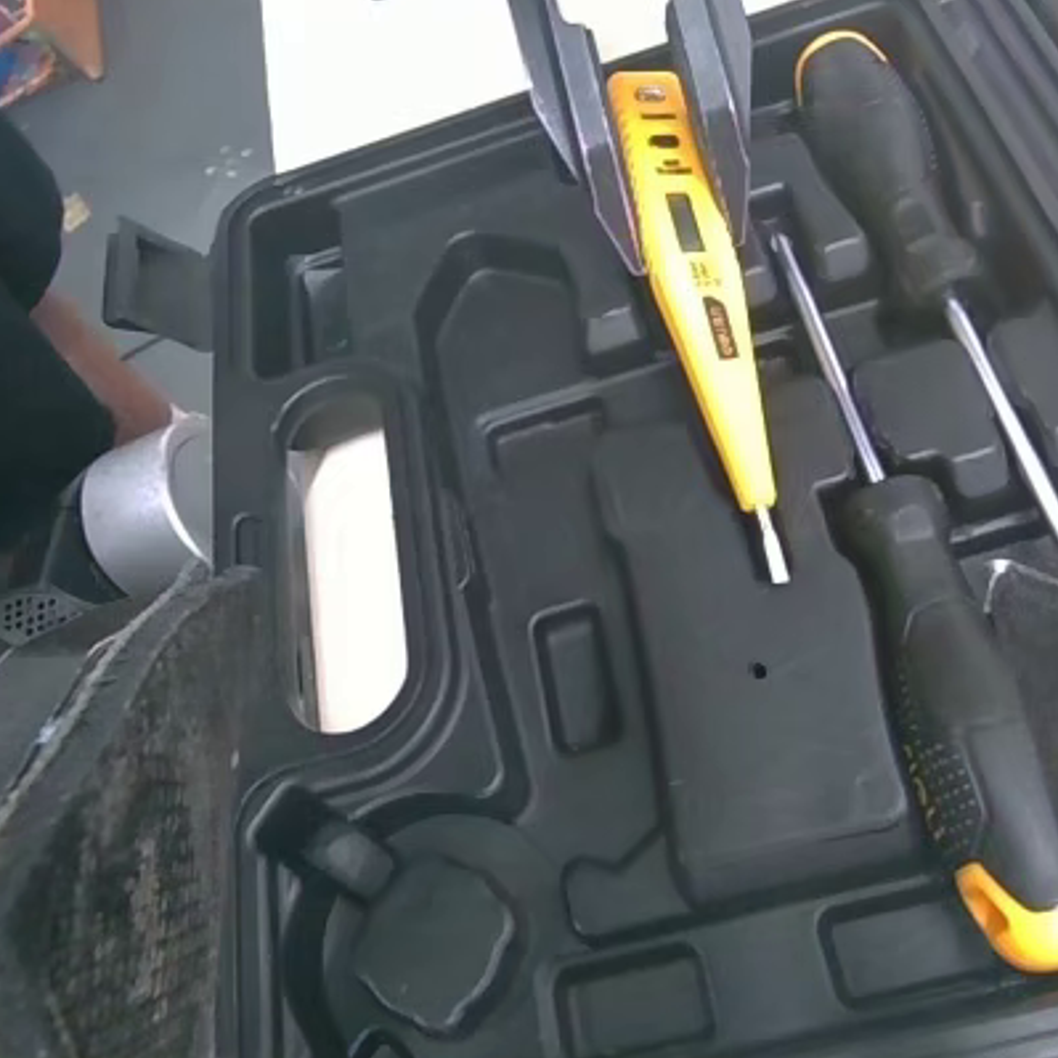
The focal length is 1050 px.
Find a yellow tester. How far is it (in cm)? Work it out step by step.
Pixel: (693, 261)
Edge pixels: (672, 336), (746, 314)
Size in pixels = sqrt((746 - 672)^2 + (336 - 314)^2) = 77 px
Actual size ≈ 1.6 cm
Distance from the camera = focal length * actual size / size in pixels = 1050 * 1.6 / 77 = 21.8 cm
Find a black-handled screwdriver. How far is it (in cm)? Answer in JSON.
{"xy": [969, 746], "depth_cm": 17.1}
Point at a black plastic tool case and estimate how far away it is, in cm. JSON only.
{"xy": [616, 873], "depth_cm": 18.4}
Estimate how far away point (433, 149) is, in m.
0.28
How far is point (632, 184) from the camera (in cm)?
22.2
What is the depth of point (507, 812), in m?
0.19
